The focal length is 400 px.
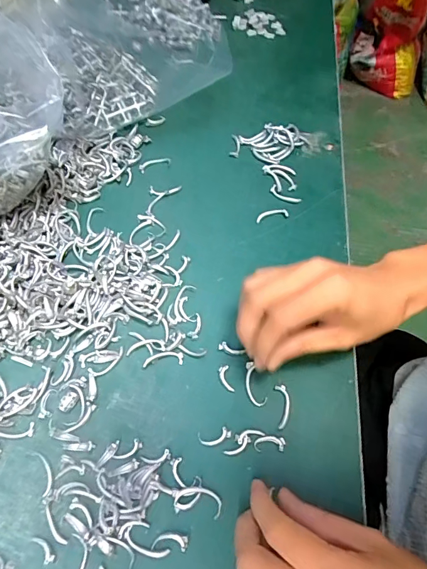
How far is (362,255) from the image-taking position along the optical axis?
46.99 inches

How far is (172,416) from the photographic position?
282 millimetres

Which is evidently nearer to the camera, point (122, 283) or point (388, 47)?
point (122, 283)

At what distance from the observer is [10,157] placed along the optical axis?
307 mm

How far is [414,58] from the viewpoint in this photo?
155.5 cm

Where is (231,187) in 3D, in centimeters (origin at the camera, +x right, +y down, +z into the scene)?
(1.7, -9.3, 38.5)

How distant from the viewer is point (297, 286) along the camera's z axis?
256 millimetres

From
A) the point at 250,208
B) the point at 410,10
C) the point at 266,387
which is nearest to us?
the point at 266,387

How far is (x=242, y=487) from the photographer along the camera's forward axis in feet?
0.857

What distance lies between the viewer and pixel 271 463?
267 millimetres

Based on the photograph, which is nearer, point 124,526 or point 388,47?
point 124,526

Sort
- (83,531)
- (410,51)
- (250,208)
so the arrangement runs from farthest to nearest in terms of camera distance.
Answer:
(410,51) → (250,208) → (83,531)

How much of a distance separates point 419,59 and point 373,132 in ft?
1.150

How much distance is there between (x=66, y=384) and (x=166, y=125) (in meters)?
0.278

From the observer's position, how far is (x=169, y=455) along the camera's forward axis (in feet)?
0.874

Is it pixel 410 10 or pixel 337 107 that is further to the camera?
pixel 410 10

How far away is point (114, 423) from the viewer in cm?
27.9

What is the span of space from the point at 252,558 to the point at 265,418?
89 mm

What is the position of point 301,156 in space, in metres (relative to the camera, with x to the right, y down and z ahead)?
(0.088, -0.128, 0.402)

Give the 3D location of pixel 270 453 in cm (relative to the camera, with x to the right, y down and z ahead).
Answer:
(3.8, 11.3, 27.0)

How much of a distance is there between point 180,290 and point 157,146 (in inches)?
6.57

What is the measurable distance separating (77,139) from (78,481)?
1.003ft

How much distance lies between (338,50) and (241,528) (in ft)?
5.686
